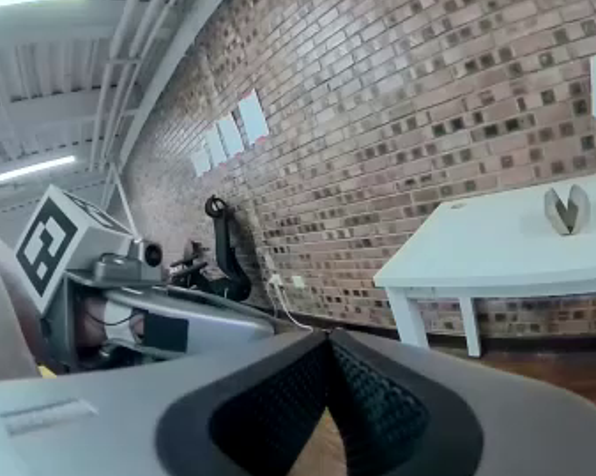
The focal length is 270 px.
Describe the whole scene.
A gripper with two dark, textured fingers is at the bottom of a tilted, wide-angle view of a room with a patterned brick wall. A white table with a small folded-looking object on it stands on the right, and on the left there is a black robot arm near grey equipment and a white box with a black square marker. Sheets of paper hang on the wall, and a strip light shines on the pale ceiling.
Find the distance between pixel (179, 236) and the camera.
Approx. 329 cm.
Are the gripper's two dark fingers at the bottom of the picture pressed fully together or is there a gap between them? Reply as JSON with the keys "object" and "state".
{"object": "gripper fingers", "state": "gap between them"}
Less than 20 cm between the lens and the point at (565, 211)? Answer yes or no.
No.
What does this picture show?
It shows a gripper's view of a room with a brick wall, a white table on the right, and a black robot arm and other equipment on the left.
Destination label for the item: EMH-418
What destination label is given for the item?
The item's destination label is EMH-418.
